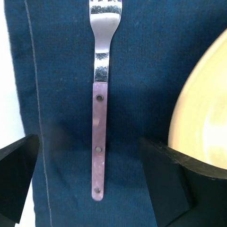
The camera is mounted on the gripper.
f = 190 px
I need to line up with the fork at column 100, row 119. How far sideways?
1.1 centimeters right

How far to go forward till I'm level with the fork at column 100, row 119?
1.2 centimeters

